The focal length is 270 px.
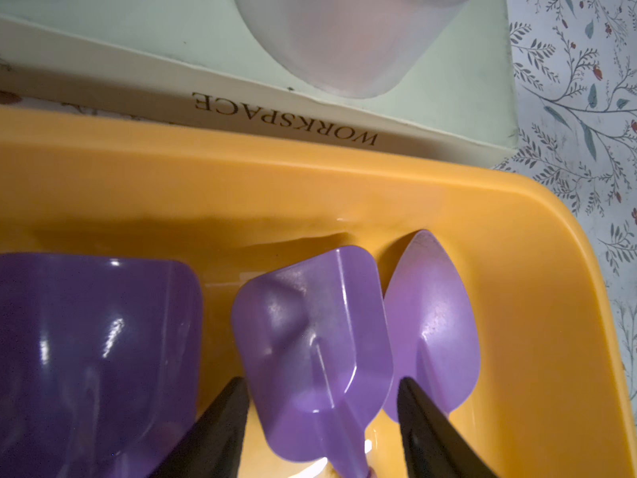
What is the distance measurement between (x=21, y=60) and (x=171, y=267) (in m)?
0.089

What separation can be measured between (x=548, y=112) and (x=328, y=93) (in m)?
0.248

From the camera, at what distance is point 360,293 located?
124 millimetres

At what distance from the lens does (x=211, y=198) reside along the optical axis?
0.293 feet

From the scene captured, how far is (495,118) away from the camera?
6.15 inches

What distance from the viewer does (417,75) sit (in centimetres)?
14.0

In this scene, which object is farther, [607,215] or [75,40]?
[607,215]

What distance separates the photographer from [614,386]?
106mm

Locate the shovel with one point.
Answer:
[311, 343]

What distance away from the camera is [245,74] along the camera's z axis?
10.9 cm

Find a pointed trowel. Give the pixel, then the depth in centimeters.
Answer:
(435, 323), 14.4 centimeters

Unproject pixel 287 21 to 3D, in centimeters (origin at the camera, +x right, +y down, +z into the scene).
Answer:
(-1.1, -7.5, 9.8)

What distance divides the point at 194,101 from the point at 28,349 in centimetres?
10.1

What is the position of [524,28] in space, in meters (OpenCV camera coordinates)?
(0.197, -0.188, 0.253)

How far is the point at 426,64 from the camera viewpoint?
0.144 m

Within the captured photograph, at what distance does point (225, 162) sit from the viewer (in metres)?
0.071

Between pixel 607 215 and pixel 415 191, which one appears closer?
pixel 415 191

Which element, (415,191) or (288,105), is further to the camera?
(288,105)

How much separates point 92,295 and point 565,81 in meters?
0.398

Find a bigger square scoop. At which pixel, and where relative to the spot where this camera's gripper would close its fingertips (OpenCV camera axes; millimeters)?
(71, 351), offset (-77, -18, -12)
